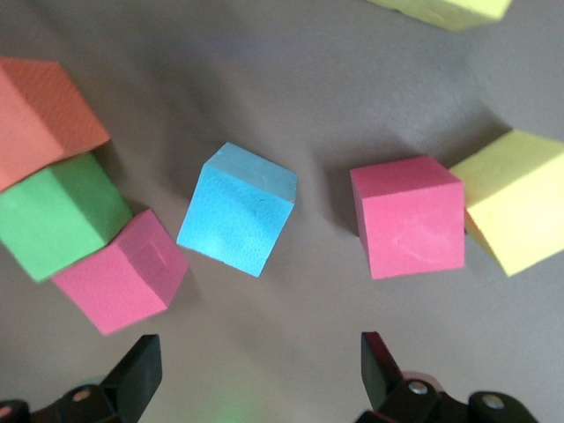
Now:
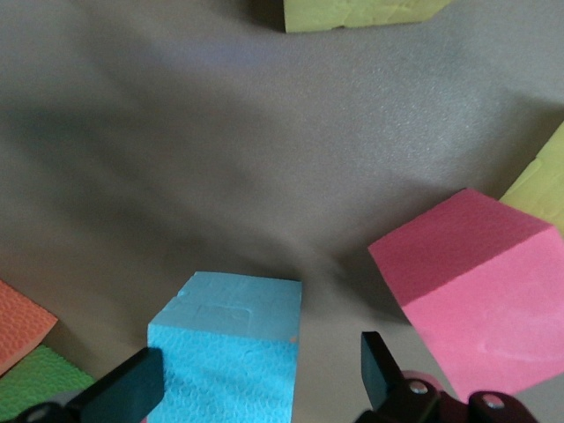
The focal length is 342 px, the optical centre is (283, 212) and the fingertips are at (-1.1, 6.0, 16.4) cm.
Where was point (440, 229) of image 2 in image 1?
[401, 170]
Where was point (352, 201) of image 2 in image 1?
[352, 134]
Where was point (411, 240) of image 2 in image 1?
[381, 171]
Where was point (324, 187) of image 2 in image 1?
[339, 117]
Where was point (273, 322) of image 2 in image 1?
[279, 189]
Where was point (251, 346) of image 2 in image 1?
[264, 197]
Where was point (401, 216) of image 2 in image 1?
[380, 158]
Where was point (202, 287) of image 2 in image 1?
[232, 154]
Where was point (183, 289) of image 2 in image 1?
[220, 150]
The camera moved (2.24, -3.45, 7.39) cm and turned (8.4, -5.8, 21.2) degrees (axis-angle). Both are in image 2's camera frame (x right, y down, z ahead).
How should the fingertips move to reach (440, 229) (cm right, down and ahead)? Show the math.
In image 1: (401, 170)
Lens distortion: small
Without the rotation = (401, 170) rotated by (-8.4, 5.8, -21.2) degrees = (423, 172)
Parallax in y = 172 - 229 = -57 px
Pixels from centre = 172 - 212 = -40 px
Depth = (focal length · move down - pixels from centre · move ahead) / parallax = (342 · (-3.45) - (-40) · 7.39) / (-57) = (-1179.9 - (-295.6)) / (-57) = -884.3 / (-57) = 15.5 cm
Right of the camera = (x - centre x) · depth / focal length = (440 - 283) · 15.5 / 342 = 7.1 cm
Down from the camera = (y - centre y) · depth / focal length = (229 - 212) · 15.5 / 342 = 0.8 cm
From the fingertips = (right, down, depth) - fingertips = (7.1, 0.8, 15.5) - (-1.1, 6.0, 16.4) = (8.2, -5.2, -0.9) cm
Between the fingers? no
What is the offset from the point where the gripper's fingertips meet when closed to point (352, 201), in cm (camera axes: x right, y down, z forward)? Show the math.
In image 1: (352, 134)
Lens distortion: small
Without the rotation = (352, 134) rotated by (-8.4, 5.8, -21.2) degrees = (362, 158)
Parallax in y = 158 - 201 = -43 px
Pixels from centre = 158 - 212 = -54 px
Depth = (focal length · move down - pixels from centre · move ahead) / parallax = (342 · (-3.45) - (-54) · 7.39) / (-43) = (-1179.9 - (-399.06)) / (-43) = -780.84 / (-43) = 18.2 cm
Right of the camera = (x - centre x) · depth / focal length = (352 - 283) · 18.2 / 342 = 3.7 cm
Down from the camera = (y - centre y) · depth / focal length = (201 - 212) · 18.2 / 342 = -0.6 cm
From the fingertips = (right, down, depth) - fingertips = (3.7, -0.6, 18.2) - (-1.1, 6.0, 16.4) = (4.8, -6.6, 1.8) cm
Between the fingers? no
